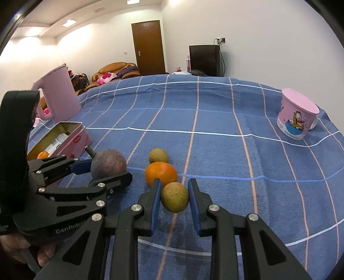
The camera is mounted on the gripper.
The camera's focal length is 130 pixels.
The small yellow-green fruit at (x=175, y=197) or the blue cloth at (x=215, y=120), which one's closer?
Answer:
the small yellow-green fruit
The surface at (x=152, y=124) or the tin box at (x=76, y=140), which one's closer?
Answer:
the tin box at (x=76, y=140)
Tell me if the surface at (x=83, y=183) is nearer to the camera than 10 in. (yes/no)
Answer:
yes
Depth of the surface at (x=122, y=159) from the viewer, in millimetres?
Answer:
roughly 153 mm
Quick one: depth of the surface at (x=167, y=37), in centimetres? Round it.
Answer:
roughly 280 cm
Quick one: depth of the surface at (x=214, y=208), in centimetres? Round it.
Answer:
roughly 7 cm
